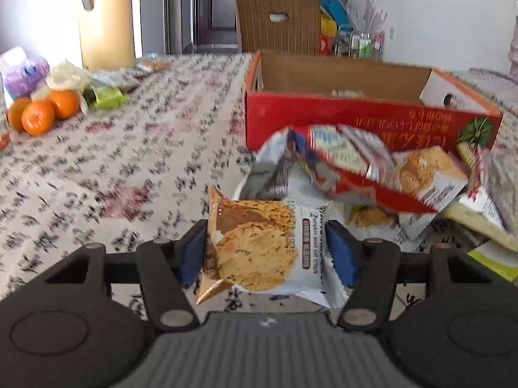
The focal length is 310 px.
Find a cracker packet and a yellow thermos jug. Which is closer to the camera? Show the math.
Cracker packet: pixel (265, 247), depth ≈ 13.0 cm
Yellow thermos jug: pixel (106, 8), depth ≈ 58.8 cm
Compare the depths: 13.0 < 58.8
Closer to the camera: cracker packet
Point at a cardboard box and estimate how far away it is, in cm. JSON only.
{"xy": [413, 107], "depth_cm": 32.1}
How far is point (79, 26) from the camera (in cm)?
60.0
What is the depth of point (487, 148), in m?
0.345
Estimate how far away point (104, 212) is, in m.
0.249
